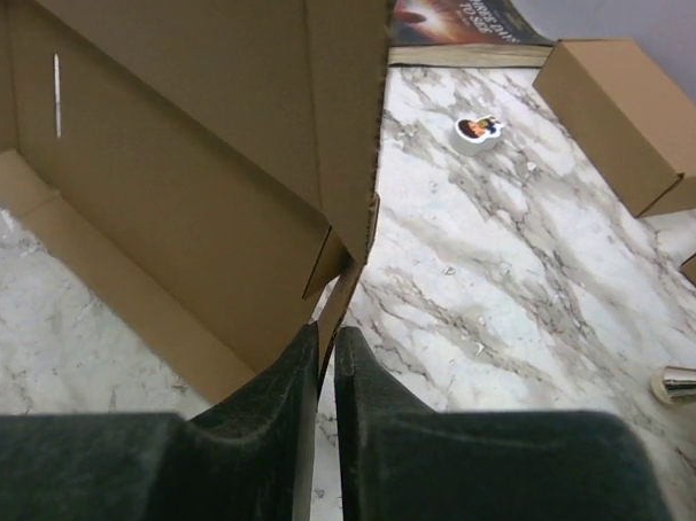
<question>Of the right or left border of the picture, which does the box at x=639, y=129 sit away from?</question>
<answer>Left</answer>
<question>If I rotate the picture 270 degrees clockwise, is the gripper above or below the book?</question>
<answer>Below</answer>
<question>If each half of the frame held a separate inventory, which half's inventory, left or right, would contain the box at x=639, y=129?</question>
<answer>Right</answer>
